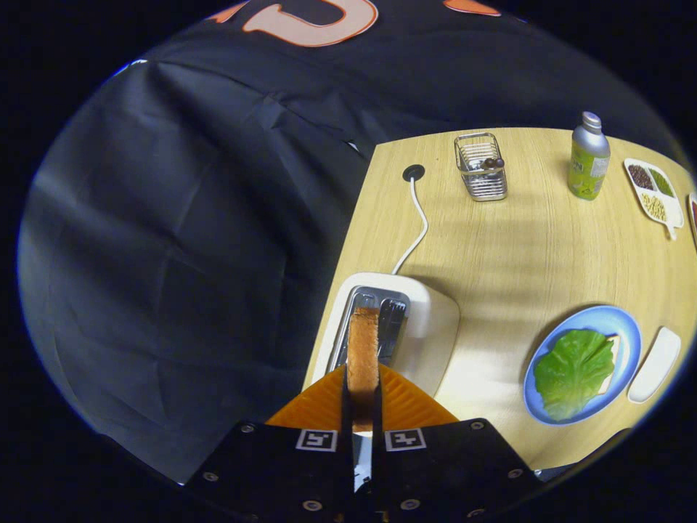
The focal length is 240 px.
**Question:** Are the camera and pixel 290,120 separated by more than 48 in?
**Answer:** No.

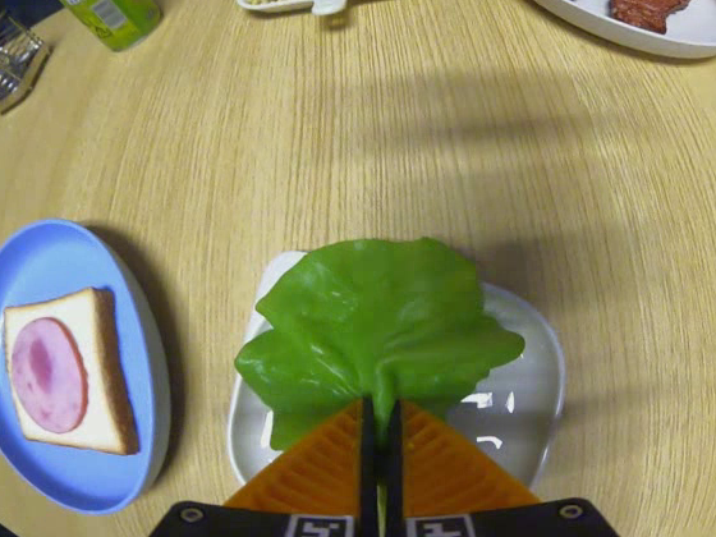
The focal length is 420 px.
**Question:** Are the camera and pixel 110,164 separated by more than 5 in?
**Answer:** Yes.

